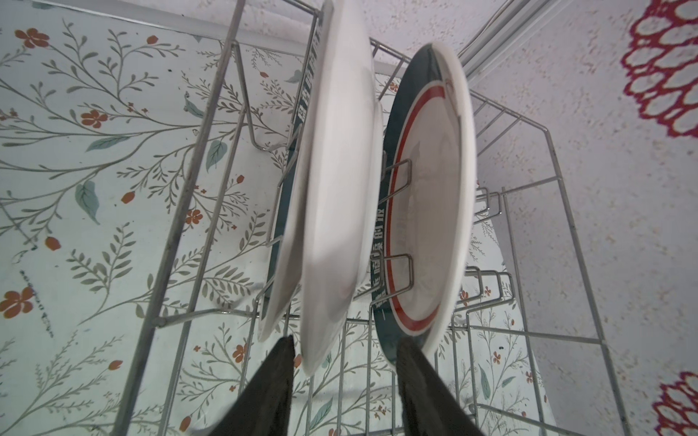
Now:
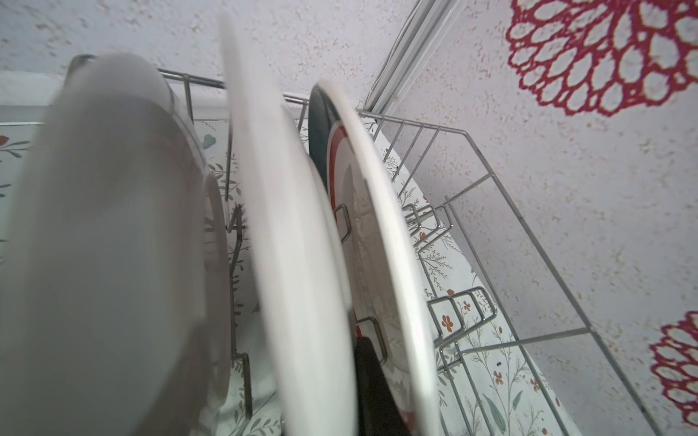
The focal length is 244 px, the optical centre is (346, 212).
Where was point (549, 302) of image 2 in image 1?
[570, 316]
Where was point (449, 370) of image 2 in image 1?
[454, 333]
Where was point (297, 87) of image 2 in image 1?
[384, 40]
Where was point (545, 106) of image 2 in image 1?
[646, 120]
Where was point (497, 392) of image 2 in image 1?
[492, 368]
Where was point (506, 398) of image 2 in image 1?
[498, 375]
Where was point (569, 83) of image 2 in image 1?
[686, 100]
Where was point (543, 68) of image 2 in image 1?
[662, 76]
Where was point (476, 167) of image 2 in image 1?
[542, 166]
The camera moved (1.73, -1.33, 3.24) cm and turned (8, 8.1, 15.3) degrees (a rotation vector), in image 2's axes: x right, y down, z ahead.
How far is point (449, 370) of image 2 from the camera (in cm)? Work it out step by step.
In image 1: (454, 333)
Lens distortion: small, but non-square pixels can throw off triangulation
Depth by eye ≈ 25.3 cm
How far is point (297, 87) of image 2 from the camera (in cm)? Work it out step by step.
In image 1: (384, 40)
Lens distortion: small, but non-square pixels can throw off triangulation
Depth by eye ≈ 37.7 cm
